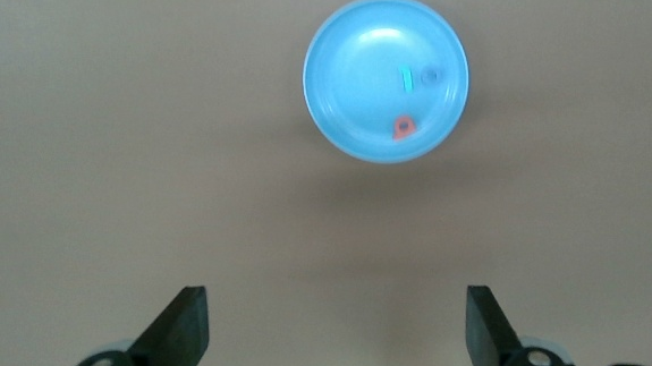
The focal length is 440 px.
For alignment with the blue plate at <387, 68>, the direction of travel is right.
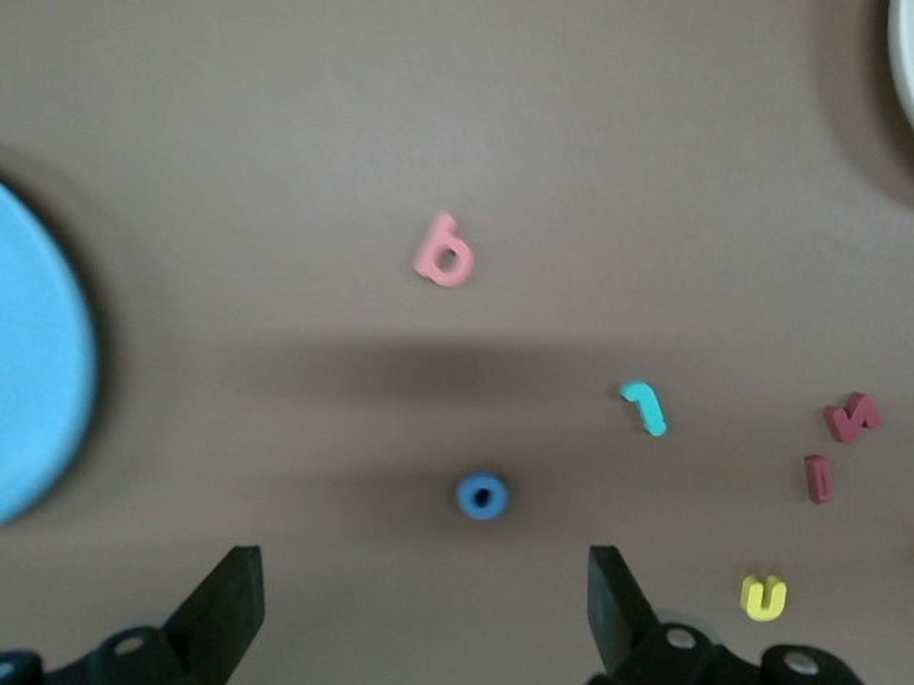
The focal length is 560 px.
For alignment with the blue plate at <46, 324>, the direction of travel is left.
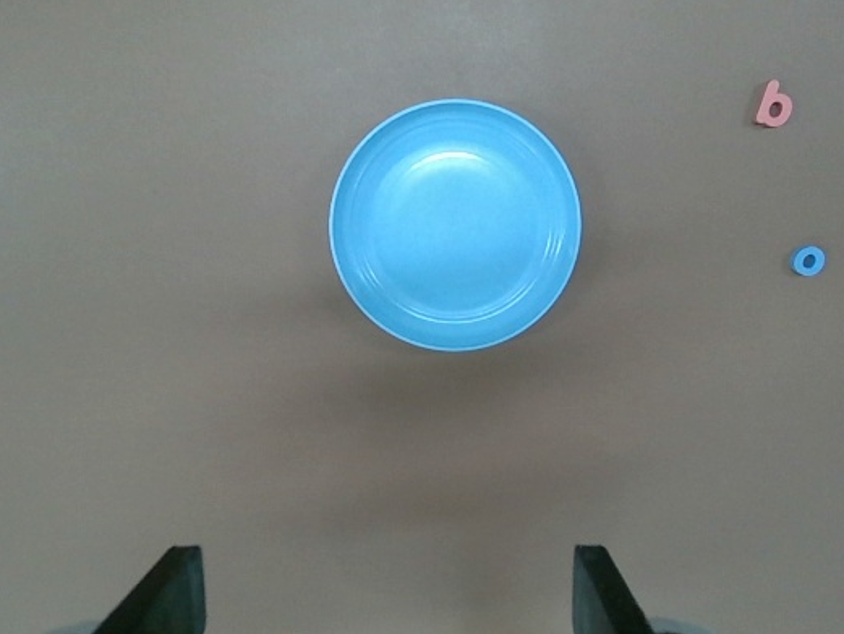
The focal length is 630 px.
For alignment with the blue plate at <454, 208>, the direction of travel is right.
